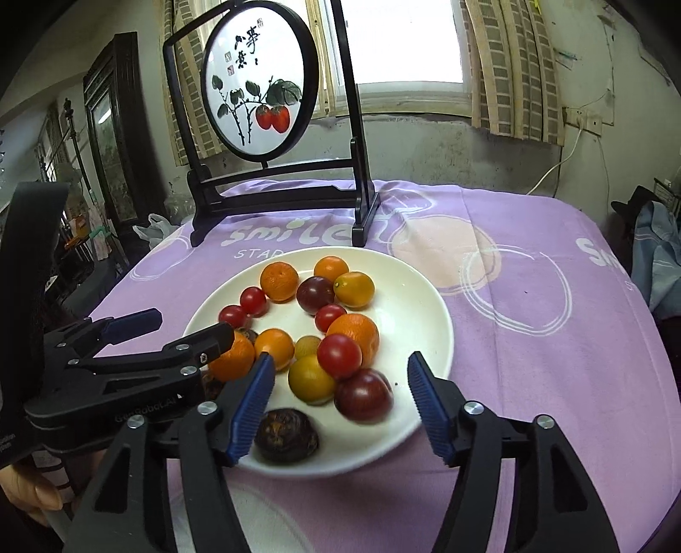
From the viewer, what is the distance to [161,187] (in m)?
1.236

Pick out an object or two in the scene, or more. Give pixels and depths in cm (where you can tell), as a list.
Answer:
- blurred dark purple tomato [363, 396]: 15.8 cm
- plate [409, 315]: 24.7 cm
- orange [232, 357]

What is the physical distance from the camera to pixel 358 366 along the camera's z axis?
0.170m

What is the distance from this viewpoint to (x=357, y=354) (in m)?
0.169

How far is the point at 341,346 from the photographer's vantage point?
166 mm

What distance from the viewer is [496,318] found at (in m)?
0.225

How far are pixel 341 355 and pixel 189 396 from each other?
0.099 m

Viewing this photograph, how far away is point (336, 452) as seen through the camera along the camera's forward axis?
15.4 cm

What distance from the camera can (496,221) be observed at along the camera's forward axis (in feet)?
1.138

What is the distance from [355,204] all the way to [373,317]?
22.2 cm

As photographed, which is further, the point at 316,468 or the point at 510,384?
the point at 510,384

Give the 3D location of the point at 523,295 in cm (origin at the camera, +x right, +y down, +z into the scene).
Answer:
(20.1, 0.6, 24.0)

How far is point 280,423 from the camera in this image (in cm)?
15.7

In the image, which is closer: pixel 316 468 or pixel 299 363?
pixel 316 468

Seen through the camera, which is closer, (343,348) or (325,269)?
(343,348)

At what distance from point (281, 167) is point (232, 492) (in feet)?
1.437

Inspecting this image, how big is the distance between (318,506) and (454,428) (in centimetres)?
13.8

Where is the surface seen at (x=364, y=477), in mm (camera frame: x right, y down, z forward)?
(16, 133, 151)
